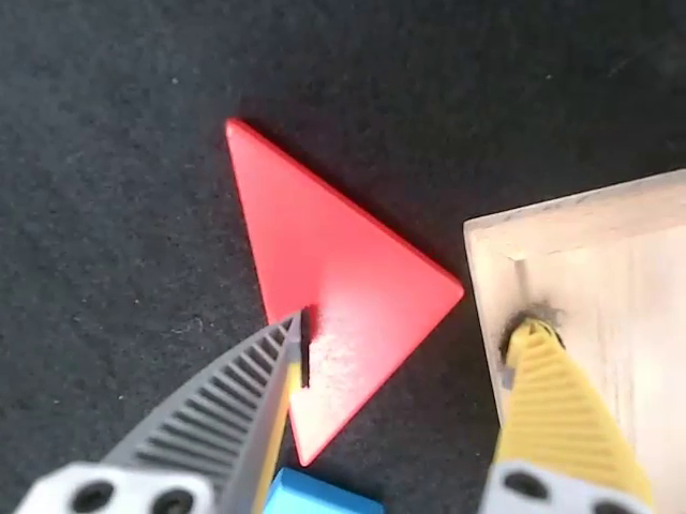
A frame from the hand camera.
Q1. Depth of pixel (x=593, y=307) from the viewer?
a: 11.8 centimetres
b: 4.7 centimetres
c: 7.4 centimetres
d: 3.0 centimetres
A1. a

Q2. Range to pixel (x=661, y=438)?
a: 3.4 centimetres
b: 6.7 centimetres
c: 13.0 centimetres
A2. c

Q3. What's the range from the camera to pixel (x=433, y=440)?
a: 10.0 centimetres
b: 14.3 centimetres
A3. b

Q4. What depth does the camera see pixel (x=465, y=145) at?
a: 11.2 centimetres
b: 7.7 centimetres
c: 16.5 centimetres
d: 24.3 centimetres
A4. a

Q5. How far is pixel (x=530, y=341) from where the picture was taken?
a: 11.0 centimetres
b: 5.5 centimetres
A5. a

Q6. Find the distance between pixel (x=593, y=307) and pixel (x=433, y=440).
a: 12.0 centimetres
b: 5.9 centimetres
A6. b

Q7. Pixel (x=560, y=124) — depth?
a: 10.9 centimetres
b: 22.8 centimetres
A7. a

